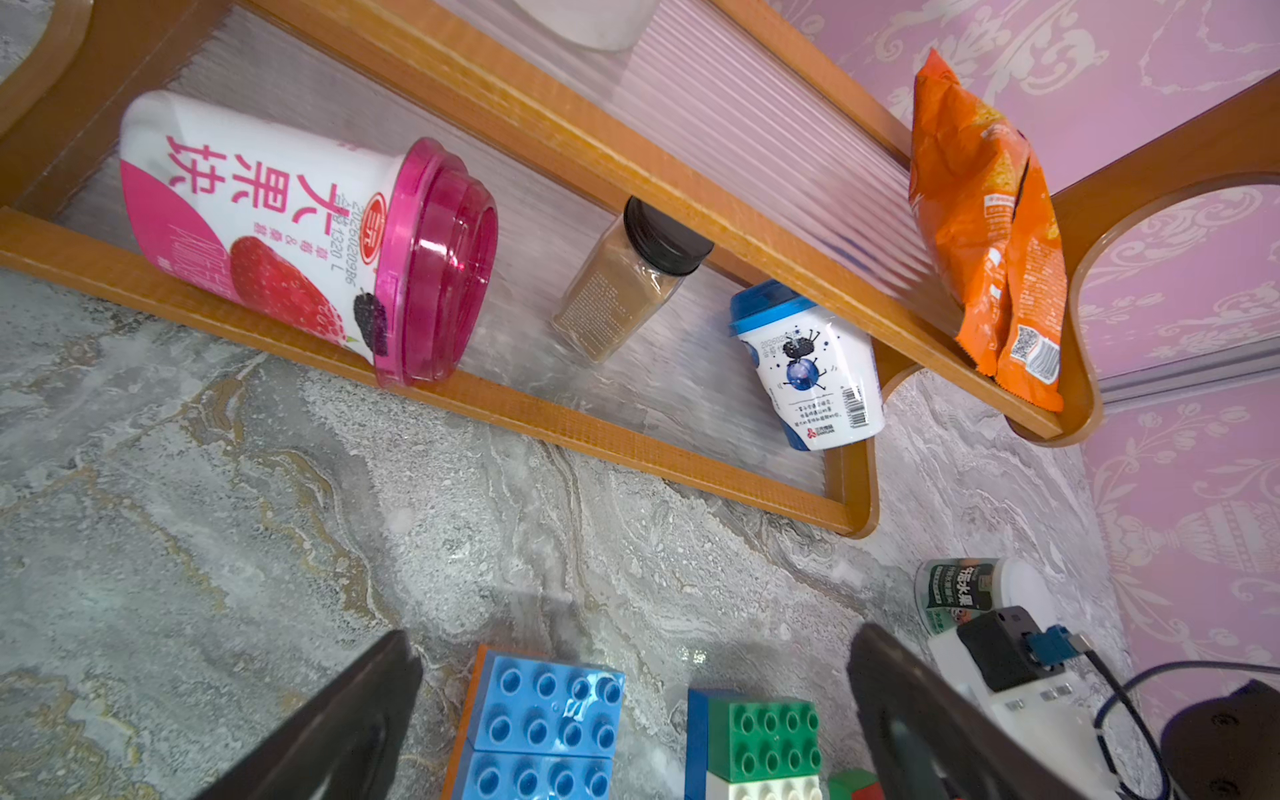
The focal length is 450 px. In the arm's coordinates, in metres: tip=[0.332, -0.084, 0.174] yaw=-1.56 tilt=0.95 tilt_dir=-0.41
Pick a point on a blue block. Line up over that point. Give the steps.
Blue block: at (549, 707)
Where the gripper would land: (475, 607)
Gap right in the image ~ 0.027 m
Gap up in the image ~ -0.035 m
Image right, in the arm's axes = (cos(yaw), sin(yaw)) = (cos(-1.56), sin(-1.56)) = (0.011, -1.000)
Image up, in the arm's axes = (-sin(yaw), cos(yaw)) = (1.000, 0.011)
Move = gap right * image right + gap up * image up = 0.027 * (0.011, -1.000) + (-0.035) * (1.000, 0.011) = (-0.035, -0.027) m
Target = tip + move = (0.332, -0.084) + (-0.035, -0.027) = (0.297, -0.111) m
Distance to move = sqrt((-0.035)**2 + (-0.027)**2) = 0.044 m
Lined up to begin with (within 0.02 m)? 0.044 >= 0.02, so no
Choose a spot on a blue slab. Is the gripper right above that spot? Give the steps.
Blue slab: at (482, 771)
Where the gripper would land: (475, 607)
Gap right in the image ~ 0.000 m
Gap up in the image ~ -0.053 m
Image right, in the arm's axes = (cos(yaw), sin(yaw)) = (cos(-1.56), sin(-1.56)) = (0.011, -1.000)
Image up, in the arm's axes = (-sin(yaw), cos(yaw)) = (1.000, 0.011)
Move = gap right * image right + gap up * image up = 0.000 * (0.011, -1.000) + (-0.053) * (1.000, 0.011) = (-0.053, -0.001) m
Target = tip + move = (0.332, -0.084) + (-0.053, -0.001) = (0.279, -0.085) m
Distance to move = sqrt((-0.053)**2 + (-0.001)**2) = 0.053 m
Lined up (within 0.02 m)? 0.053 >= 0.02, so no
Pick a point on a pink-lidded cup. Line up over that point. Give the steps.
Pink-lidded cup: at (331, 235)
Where the gripper would land: (475, 607)
Gap right in the image ~ -0.083 m
Gap up in the image ~ 0.120 m
Image right, in the arm's axes = (cos(yaw), sin(yaw)) = (cos(-1.56), sin(-1.56)) = (0.011, -1.000)
Image up, in the arm's axes = (-sin(yaw), cos(yaw)) = (1.000, 0.011)
Move = gap right * image right + gap up * image up = -0.083 * (0.011, -1.000) + 0.120 * (1.000, 0.011) = (0.119, 0.084) m
Target = tip + move = (0.332, -0.084) + (0.119, 0.084) = (0.451, 0.000) m
Distance to move = sqrt(0.119**2 + 0.084**2) = 0.146 m
Lined up to begin with (within 0.02 m)? 0.146 >= 0.02, so no
